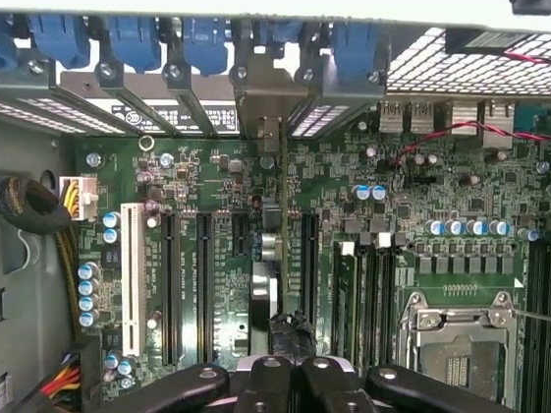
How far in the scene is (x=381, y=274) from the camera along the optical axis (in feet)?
0.763

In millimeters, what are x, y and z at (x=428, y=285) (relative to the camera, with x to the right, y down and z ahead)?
(94, 49, 238)

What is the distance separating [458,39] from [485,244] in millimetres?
174

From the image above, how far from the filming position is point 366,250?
22.3 centimetres

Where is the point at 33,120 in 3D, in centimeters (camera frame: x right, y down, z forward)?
(-10.6, -3.8, 16.8)

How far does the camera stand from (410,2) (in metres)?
0.079

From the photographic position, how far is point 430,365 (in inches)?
9.37

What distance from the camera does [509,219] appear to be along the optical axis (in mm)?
240

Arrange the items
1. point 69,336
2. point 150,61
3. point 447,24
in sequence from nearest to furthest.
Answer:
1. point 447,24
2. point 150,61
3. point 69,336

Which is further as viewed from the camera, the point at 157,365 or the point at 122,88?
the point at 157,365

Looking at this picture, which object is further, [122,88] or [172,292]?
[172,292]

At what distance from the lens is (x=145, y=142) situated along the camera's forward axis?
223 millimetres

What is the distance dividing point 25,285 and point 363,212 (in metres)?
0.185

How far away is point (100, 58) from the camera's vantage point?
114 millimetres

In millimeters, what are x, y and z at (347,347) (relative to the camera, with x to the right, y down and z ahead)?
(44, 86, 234)

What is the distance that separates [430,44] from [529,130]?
148 mm

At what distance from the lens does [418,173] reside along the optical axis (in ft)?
0.764

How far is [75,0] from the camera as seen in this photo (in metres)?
0.076

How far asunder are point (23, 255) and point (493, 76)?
9.05 inches

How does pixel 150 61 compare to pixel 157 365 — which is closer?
pixel 150 61

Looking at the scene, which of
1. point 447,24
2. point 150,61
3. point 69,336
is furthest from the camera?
point 69,336

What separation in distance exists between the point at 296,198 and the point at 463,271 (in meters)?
0.111

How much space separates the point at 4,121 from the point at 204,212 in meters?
0.106
